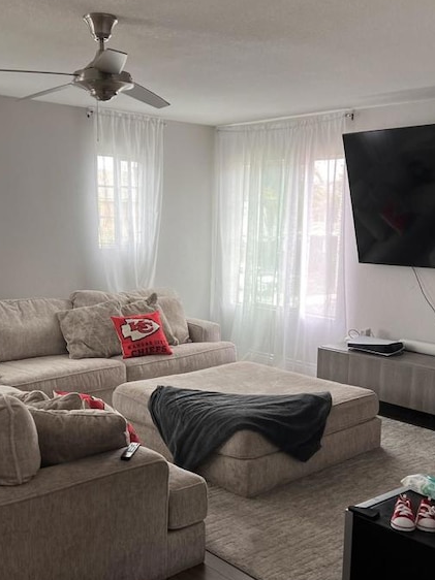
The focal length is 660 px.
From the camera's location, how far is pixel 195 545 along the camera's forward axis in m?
2.87

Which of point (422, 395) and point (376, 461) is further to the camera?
point (422, 395)

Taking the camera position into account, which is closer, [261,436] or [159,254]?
[261,436]

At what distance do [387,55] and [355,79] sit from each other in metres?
0.73

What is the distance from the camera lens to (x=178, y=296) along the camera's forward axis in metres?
6.48

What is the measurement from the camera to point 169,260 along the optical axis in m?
7.20

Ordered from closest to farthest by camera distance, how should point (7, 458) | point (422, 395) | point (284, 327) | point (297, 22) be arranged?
point (7, 458) → point (297, 22) → point (422, 395) → point (284, 327)

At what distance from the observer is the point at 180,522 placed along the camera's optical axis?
278 cm

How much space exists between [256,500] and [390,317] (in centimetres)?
286

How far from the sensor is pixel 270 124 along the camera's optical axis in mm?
6769

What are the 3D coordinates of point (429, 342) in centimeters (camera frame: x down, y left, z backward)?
(45, -183, -561)

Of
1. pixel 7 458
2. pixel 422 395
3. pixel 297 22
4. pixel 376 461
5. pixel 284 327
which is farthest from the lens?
pixel 284 327

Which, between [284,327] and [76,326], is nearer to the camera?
[76,326]

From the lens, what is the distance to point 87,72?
3480 mm

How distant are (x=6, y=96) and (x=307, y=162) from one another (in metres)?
2.76

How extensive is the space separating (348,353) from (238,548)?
2849 millimetres

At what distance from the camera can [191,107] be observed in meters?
6.15

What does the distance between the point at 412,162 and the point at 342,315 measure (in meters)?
1.57

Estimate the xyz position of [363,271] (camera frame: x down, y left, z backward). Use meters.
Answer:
(-0.16, -1.35, -6.10)

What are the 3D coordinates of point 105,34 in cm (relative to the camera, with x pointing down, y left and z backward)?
(-131, 57, -354)

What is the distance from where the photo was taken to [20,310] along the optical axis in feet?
17.9

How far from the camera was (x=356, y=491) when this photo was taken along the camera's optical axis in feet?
12.1

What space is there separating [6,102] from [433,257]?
3.86 m
